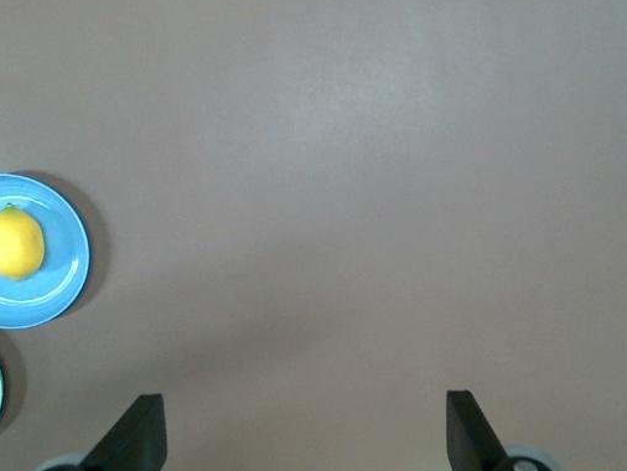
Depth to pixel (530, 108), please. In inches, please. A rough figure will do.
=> 25
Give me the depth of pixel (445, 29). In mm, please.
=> 610
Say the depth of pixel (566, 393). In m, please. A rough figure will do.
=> 0.69
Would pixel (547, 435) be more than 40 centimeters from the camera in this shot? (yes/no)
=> Yes
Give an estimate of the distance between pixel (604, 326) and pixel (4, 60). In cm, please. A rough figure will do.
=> 88
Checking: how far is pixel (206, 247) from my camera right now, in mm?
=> 646
